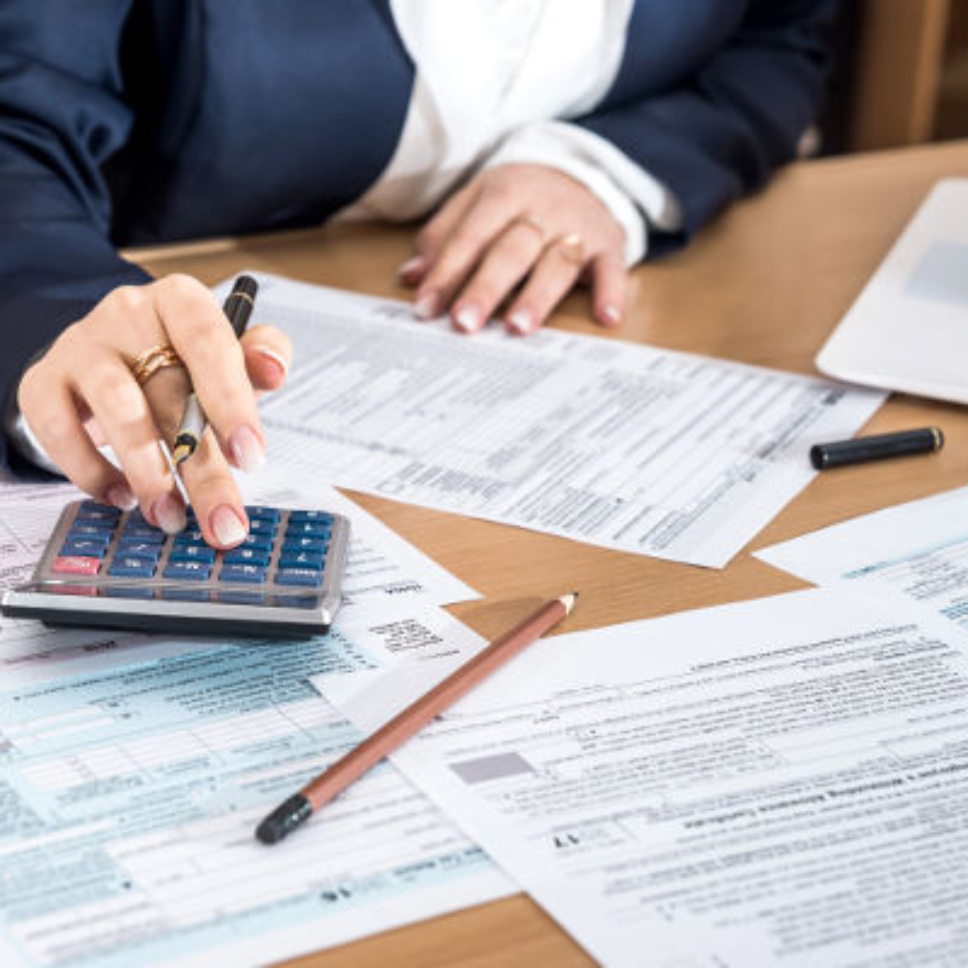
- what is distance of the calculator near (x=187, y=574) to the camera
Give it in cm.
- About 92.5 cm
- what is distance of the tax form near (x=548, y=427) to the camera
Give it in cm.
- About 109.9 cm
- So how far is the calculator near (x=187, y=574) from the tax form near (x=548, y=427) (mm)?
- About 240 mm
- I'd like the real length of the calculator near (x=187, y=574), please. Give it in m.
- About 0.130 m
